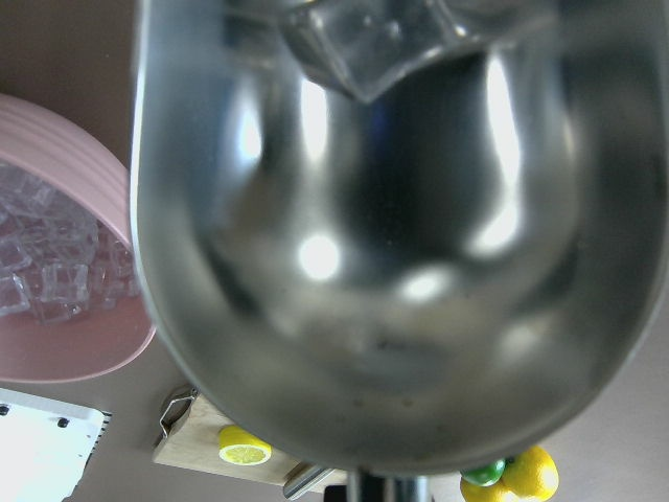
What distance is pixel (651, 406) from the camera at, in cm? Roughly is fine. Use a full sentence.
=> The distance between the lens and pixel (651, 406) is 56cm.
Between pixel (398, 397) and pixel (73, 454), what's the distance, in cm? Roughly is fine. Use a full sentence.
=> Taking depth into account, pixel (398, 397) and pixel (73, 454) are 59cm apart.
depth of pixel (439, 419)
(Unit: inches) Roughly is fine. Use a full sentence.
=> In this image, the depth of pixel (439, 419) is roughly 5in.
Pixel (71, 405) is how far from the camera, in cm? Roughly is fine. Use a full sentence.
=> The z-distance from the camera to pixel (71, 405) is 53cm.
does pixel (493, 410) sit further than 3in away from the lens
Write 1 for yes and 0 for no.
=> 1
